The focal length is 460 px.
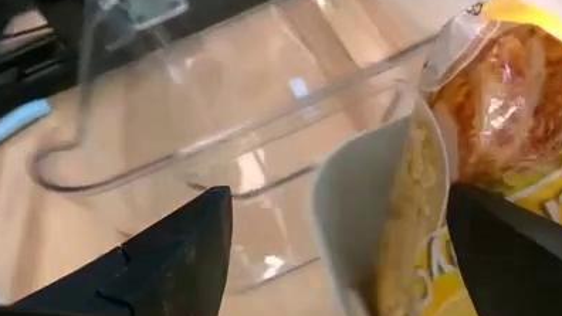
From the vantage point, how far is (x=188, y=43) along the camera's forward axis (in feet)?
1.219

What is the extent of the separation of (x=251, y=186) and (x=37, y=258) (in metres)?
0.134

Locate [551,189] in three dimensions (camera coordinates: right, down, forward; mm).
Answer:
(55, 6, 90)

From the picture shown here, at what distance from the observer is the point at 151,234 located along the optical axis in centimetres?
8.0

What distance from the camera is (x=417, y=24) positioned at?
0.980 feet

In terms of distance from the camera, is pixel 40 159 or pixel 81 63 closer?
pixel 40 159

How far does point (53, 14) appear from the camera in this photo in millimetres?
344

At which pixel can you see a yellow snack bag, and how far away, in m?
(537, 149), 0.092 m

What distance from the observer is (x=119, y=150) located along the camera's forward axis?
317 millimetres

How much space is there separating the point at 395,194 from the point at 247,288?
110mm

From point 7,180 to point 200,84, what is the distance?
0.151 m

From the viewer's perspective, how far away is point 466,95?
0.103 m

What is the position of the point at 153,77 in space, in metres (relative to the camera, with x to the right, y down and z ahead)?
(-0.097, -0.063, 0.359)

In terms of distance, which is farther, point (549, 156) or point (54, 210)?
point (54, 210)

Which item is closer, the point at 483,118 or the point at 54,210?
the point at 483,118

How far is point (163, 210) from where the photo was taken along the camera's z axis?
0.270 m

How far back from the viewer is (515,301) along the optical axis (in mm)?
79

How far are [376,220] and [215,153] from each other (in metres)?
0.146
